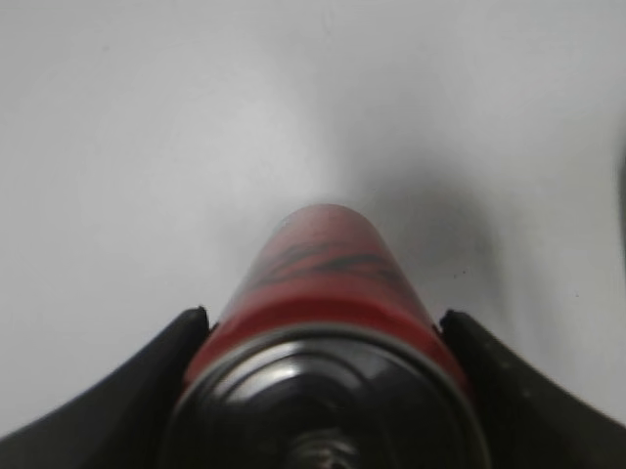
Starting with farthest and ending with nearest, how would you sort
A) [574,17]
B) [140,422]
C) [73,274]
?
1. [73,274]
2. [574,17]
3. [140,422]

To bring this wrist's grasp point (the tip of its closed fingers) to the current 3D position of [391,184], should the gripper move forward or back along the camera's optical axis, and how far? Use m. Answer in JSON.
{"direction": "forward", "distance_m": 0.110}

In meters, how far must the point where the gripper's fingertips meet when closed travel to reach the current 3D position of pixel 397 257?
0.122

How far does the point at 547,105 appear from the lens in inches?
8.71

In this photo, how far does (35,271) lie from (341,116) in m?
0.172

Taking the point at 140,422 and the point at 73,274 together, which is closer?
the point at 140,422

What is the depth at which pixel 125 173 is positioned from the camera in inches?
9.26

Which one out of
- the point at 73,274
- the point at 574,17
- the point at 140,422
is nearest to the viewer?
the point at 140,422

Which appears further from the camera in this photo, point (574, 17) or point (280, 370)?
point (574, 17)

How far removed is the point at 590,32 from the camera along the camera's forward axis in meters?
0.215

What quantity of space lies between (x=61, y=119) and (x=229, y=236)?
0.320 ft

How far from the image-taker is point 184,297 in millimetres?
244

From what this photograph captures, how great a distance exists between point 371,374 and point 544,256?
182 mm

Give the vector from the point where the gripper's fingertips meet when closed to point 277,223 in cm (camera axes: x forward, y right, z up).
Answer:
(11.5, -2.1, 3.1)

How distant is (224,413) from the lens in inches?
3.19

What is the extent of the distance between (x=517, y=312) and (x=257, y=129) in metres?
0.155

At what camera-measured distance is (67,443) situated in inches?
2.64

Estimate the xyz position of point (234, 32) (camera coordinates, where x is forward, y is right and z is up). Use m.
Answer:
(0.222, -0.038, 0.087)

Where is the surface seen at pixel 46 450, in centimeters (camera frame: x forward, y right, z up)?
(6.5, -3.6, -3.1)

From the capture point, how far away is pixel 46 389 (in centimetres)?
25.5

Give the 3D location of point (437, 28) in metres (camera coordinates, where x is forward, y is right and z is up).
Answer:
(0.218, 0.055, 0.087)

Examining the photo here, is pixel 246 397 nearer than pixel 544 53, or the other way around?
pixel 246 397

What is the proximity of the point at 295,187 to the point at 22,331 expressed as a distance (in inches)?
6.34

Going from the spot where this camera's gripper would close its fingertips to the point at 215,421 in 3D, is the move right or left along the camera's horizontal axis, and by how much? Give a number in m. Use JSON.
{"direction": "left", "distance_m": 0.019}

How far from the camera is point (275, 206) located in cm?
23.4

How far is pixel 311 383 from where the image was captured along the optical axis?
0.079 meters
